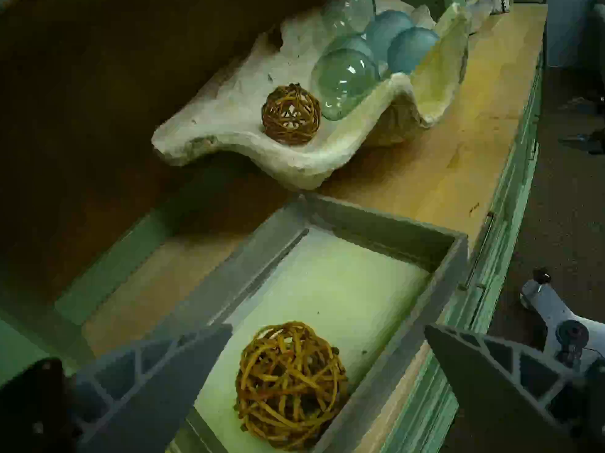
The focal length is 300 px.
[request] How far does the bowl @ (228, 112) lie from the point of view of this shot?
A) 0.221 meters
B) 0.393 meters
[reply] B
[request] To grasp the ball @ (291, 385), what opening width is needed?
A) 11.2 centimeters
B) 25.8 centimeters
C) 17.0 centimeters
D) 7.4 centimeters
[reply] D
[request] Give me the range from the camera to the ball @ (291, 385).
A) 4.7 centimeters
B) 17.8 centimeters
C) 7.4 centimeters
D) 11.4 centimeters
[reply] B
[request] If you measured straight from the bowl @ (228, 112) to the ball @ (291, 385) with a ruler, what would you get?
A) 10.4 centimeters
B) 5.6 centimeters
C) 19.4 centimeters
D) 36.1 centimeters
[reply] D
